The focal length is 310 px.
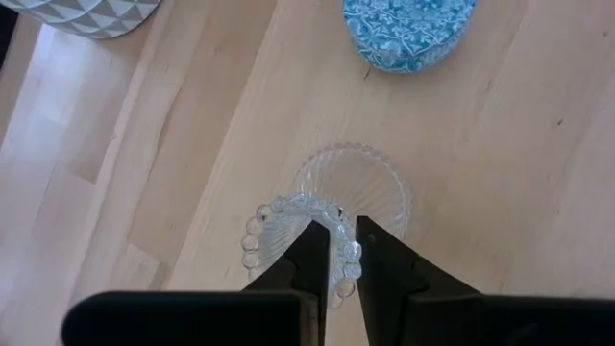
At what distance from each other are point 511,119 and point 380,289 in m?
0.14

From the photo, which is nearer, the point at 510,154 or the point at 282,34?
the point at 510,154

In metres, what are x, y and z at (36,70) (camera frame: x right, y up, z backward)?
(-0.234, 0.091, -0.263)

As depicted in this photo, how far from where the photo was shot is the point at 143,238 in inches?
8.86

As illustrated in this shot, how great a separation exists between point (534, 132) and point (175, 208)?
0.733 feet

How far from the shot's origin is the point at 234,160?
207 mm

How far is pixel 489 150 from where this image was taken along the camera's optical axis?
0.16 metres

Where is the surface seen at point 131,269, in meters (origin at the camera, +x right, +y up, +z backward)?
(-0.132, -0.068, -0.227)

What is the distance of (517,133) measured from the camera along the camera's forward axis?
0.16 metres

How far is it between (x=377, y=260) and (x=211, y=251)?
0.519 feet

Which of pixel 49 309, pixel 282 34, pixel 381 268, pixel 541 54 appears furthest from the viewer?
pixel 49 309

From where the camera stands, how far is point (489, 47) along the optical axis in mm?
166

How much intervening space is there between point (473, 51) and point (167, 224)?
0.727 feet

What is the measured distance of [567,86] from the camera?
155 mm

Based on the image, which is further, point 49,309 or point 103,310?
point 49,309

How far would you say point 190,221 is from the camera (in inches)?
8.44

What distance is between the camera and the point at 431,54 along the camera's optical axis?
146 mm

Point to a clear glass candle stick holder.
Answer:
(351,185)
